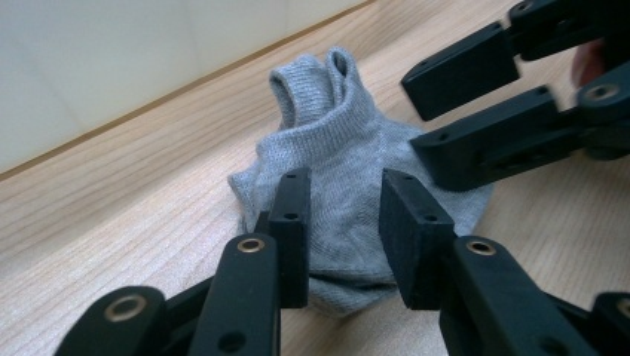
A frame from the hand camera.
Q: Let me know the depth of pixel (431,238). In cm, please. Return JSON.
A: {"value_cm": 6.5}
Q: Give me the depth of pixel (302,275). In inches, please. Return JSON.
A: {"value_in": 2.7}
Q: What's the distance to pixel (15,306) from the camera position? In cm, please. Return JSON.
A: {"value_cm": 9.8}
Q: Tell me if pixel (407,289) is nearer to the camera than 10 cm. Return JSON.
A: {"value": true}
